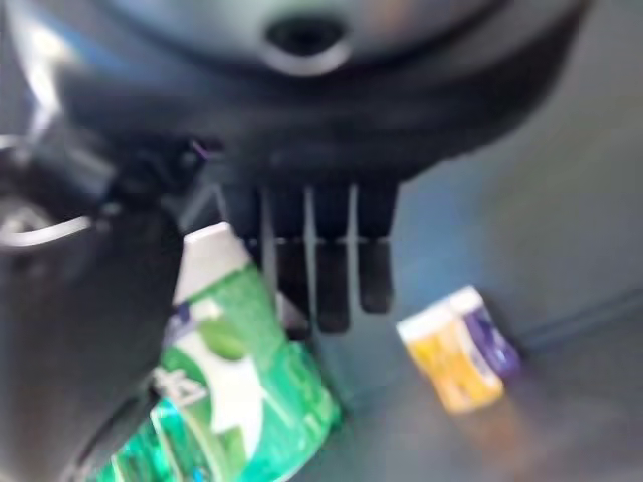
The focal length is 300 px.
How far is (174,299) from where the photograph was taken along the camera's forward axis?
0.075 m

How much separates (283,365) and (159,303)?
59 mm

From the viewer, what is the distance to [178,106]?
47mm

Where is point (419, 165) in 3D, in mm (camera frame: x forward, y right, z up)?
(67, 22, 19)

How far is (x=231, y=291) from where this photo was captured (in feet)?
0.374

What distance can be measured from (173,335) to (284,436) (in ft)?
0.173

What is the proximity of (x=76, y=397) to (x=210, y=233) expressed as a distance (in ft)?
0.224

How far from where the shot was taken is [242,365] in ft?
0.344

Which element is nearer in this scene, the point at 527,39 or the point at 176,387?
the point at 527,39

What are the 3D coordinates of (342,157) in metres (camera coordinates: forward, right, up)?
(0.062, 0.004, 0.019)

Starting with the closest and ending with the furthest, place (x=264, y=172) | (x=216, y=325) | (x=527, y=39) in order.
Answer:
(x=527, y=39)
(x=264, y=172)
(x=216, y=325)

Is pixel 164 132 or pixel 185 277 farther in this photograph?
pixel 185 277

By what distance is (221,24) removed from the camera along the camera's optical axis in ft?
0.129

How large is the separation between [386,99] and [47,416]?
0.080 meters

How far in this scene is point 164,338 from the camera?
0.078m

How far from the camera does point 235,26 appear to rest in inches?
1.56

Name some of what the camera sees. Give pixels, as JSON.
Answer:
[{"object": "glossy green wrapped bottle", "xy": [251, 392]}]

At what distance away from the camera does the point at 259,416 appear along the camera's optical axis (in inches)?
4.09
